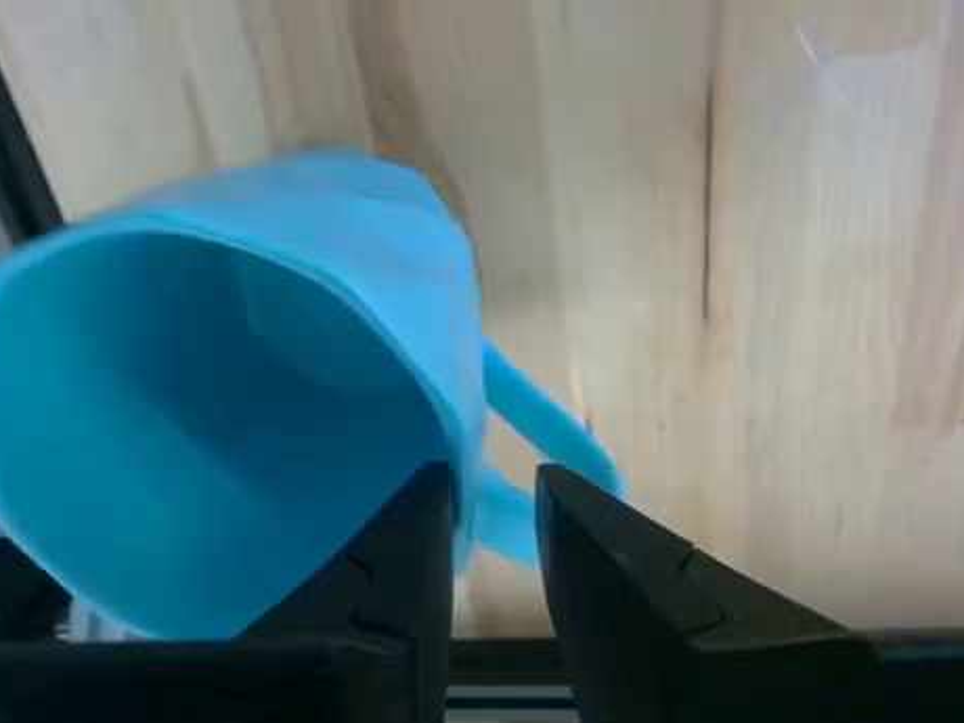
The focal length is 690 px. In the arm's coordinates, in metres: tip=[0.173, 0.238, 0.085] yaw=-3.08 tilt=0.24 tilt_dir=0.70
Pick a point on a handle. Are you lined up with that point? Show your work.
Handle: pixel (539, 420)
Where the gripper would land: (549, 281)
Gap right in the picture ≈ 0.002 m
Gap up in the picture ≈ -0.018 m
Picture right, in the arm's axes = (cos(yaw), sin(yaw)) = (cos(-3.08), sin(-3.08)) = (-0.998, -0.062)
Picture up, in the arm's axes = (-sin(yaw), cos(yaw)) = (0.062, -0.998)
Move = gap right × picture right + gap up × picture up = 0.002 × (-0.998, -0.062) + (-0.018) × (0.062, -0.998) = (-0.003, 0.018) m
Target = tip + move = (0.173, 0.238) + (-0.003, 0.018) = (0.170, 0.256) m
Length of the move = √((-0.003)² + 0.018²) = 0.018 m
Lined up (within 0.02 m)? 0.018 < 0.02, so yes
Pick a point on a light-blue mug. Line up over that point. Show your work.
Light-blue mug: pixel (229, 399)
Where the gripper would land: (549, 281)
Gap right in the picture ≈ -0.073 m
Gap up in the picture ≈ -0.017 m
Picture right, in the arm's axes = (cos(yaw), sin(yaw)) = (cos(-3.08), sin(-3.08)) = (-0.998, -0.062)
Picture up, in the arm's axes = (-sin(yaw), cos(yaw)) = (0.062, -0.998)
Move = gap right × picture right + gap up × picture up = -0.073 × (-0.998, -0.062) + (-0.017) × (0.062, -0.998) = (0.072, 0.021) m
Target = tip + move = (0.173, 0.238) + (0.072, 0.021) = (0.245, 0.259) m
Length of the move = √(0.072² + 0.021²) = 0.075 m
Already lined up (within 0.02 m)? 0.075 ≥ 0.02, so no
